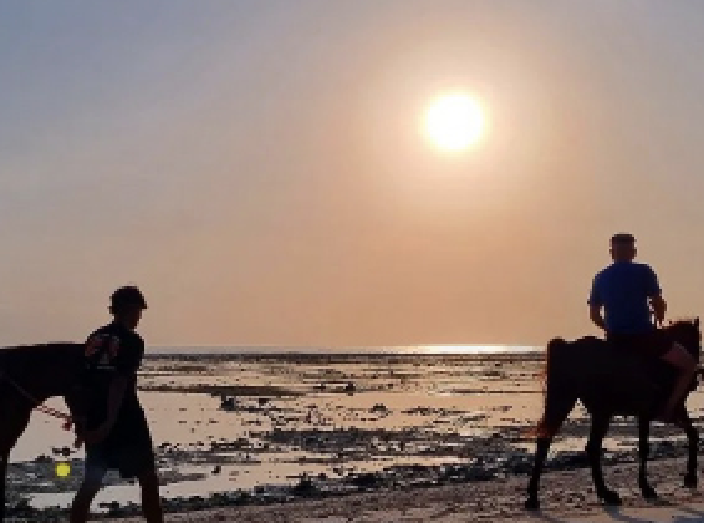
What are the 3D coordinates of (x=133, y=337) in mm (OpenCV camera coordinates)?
(-1608, 561, 8907)

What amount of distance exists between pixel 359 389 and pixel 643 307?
38102mm

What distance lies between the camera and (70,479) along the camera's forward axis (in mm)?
18566

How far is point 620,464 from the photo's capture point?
57.2 ft

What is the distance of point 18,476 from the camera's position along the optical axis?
1867 cm

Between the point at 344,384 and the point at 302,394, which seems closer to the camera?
the point at 302,394

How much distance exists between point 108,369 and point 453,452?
1442cm

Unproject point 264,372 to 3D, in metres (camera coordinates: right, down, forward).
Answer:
(-5.40, 6.88, 75.26)

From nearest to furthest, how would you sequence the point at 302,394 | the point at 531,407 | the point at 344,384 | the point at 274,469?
the point at 274,469 → the point at 531,407 → the point at 302,394 → the point at 344,384

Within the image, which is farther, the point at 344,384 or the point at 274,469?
the point at 344,384

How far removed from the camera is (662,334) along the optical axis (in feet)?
40.5

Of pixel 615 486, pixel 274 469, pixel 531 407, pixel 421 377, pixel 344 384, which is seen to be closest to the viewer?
pixel 615 486

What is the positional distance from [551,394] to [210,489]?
21.4 ft

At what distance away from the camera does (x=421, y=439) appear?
25.2 m

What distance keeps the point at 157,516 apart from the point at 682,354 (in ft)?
19.0

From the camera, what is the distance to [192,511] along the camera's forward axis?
1367cm

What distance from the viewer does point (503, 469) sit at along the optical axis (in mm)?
18086

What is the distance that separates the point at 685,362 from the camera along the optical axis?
12.2m

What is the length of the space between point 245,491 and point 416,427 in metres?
12.9

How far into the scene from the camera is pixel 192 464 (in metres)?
20.5

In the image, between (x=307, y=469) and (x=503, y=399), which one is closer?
(x=307, y=469)

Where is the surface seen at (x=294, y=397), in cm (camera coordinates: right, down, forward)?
(-205, 487, 4349)

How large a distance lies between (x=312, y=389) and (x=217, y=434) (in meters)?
23.1
